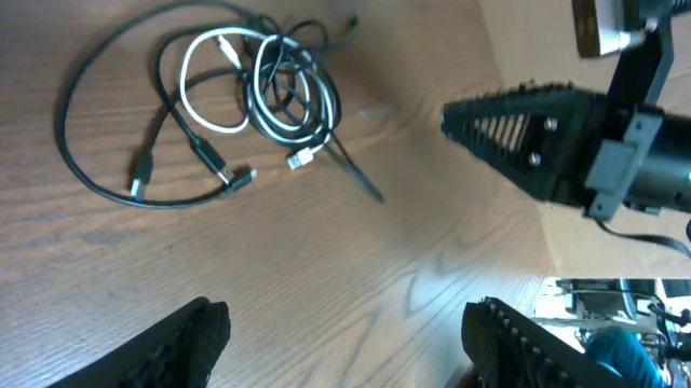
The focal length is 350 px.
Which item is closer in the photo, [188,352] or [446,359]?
[188,352]

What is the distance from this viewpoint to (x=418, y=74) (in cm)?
55.9

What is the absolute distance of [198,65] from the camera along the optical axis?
0.990 feet

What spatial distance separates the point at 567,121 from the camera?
0.19 meters

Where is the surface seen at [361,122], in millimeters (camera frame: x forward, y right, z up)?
(443, 16, 91)

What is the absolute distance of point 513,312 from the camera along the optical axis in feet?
0.27

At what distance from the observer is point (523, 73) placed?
0.79 m

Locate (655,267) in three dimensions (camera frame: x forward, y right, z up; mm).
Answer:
(751, 666, -159)

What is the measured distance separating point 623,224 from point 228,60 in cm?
85.6

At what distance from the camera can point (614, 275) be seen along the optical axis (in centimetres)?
80.9

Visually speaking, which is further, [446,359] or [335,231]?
[446,359]

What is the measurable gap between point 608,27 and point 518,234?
2.077ft

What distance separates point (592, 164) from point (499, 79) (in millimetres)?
710

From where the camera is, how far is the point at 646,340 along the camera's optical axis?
1830 millimetres

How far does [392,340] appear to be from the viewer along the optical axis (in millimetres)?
425

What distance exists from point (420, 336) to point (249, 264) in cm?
27.3

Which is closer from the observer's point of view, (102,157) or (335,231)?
(102,157)

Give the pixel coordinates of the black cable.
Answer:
(141,171)
